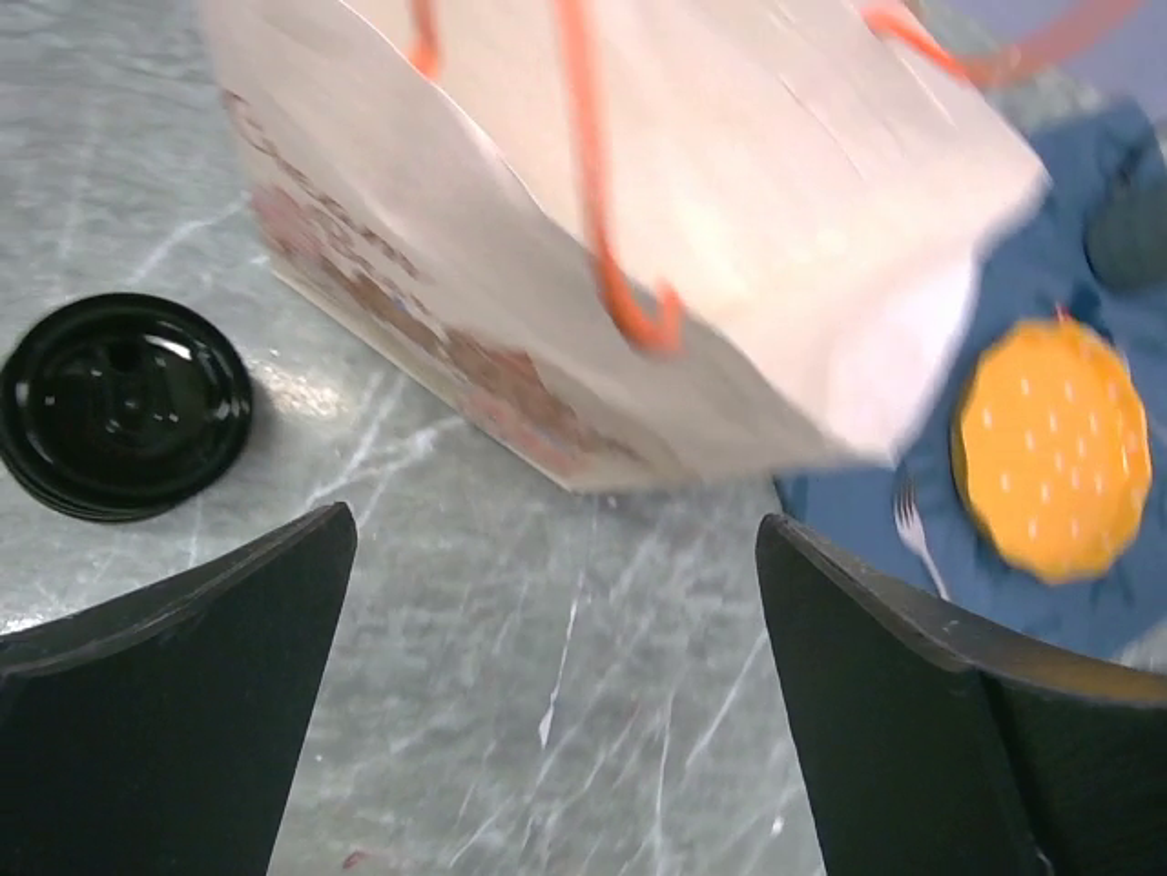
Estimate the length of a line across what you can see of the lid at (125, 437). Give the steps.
Physical size ≈ 9.5 cm
Opposite edges: (125, 294), (125, 521)
Size in the image = 521 - 294 = 227 px
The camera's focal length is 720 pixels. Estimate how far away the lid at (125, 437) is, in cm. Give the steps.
Depth = focal length * physical size / size in the image = 720 * 9.5 / 227 = 30.1 cm
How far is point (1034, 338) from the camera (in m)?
0.551
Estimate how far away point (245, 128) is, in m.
0.222
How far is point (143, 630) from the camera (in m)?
0.083
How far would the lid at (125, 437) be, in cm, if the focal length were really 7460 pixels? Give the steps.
Depth = focal length * physical size / size in the image = 7460 * 9.5 / 227 = 312.2 cm
